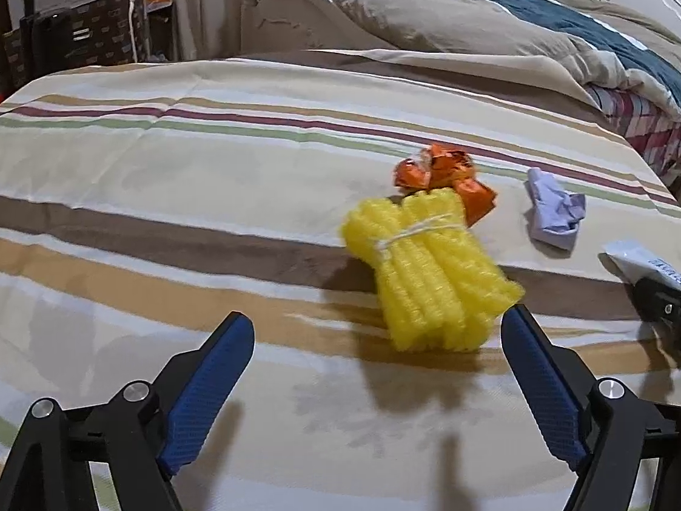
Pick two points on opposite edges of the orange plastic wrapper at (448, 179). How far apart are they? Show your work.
True size: about 5.4 cm
Edge pixels: (408, 159), (493, 202)
Size in pixels = sqrt((493 - 408)^2 + (202 - 159)^2) = 95 px
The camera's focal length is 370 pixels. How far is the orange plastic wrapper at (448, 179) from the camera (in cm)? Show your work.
Distance = focal length * true size / size in pixels = 370 * 5.4 / 95 = 21.0 cm
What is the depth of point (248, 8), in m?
1.43
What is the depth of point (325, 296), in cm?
16.8
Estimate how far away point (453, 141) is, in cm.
29.0
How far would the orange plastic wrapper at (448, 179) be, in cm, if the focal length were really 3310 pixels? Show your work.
Distance = focal length * true size / size in pixels = 3310 * 5.4 / 95 = 188.1 cm
